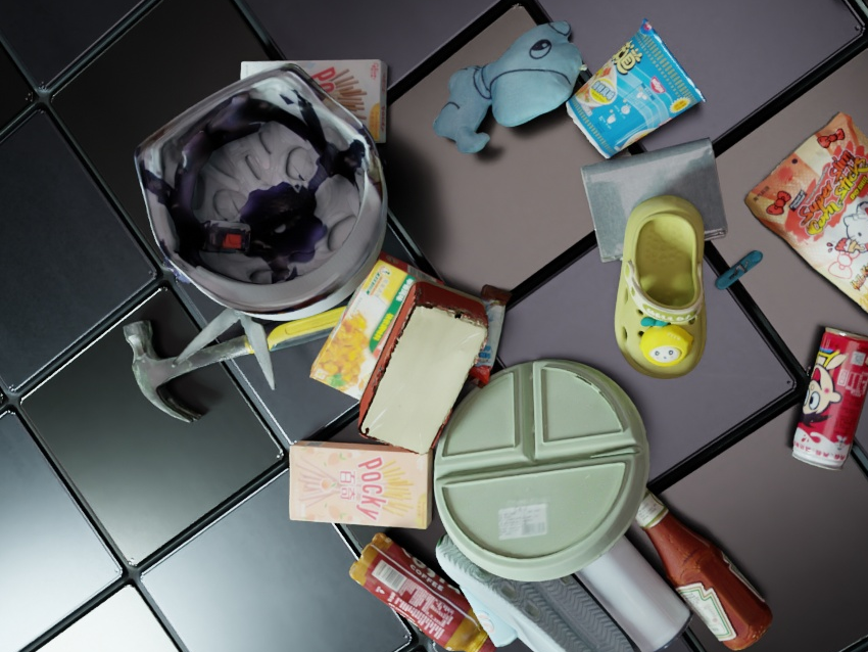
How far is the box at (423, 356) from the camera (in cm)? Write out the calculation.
Edge pixels: (458, 291), (386, 444)
Physical size ≈ 17.1 cm
Size in the image = √((458 - 386)² + (444 - 291)²) = 169 px
Focal length ≈ 940 px
Depth = focal length × physical size / size in the image = 940 × 17.1 / 169 = 95.1 cm
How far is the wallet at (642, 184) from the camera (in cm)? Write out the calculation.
Edge pixels: (590, 214), (720, 184)
Physical size ≈ 13.3 cm
Size in the image = √((720 - 590)² + (214 - 184)²) = 133 px
Depth = focal length × physical size / size in the image = 940 × 13.3 / 133 = 94.0 cm
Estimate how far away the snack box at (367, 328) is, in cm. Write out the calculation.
Edge pixels: (411, 266), (329, 387)
Physical size ≈ 15.3 cm
Size in the image = √((411 - 329)² + (387 - 266)²) = 146 px
Depth = focal length × physical size / size in the image = 940 × 15.3 / 146 = 98.5 cm
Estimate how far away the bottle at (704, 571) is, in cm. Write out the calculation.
Edge pixels: (641, 501), (760, 638)
Physical size ≈ 18.5 cm
Size in the image = √((760 - 641)² + (638 - 501)²) = 181 px
Depth = focal length × physical size / size in the image = 940 × 18.5 / 181 = 96.1 cm
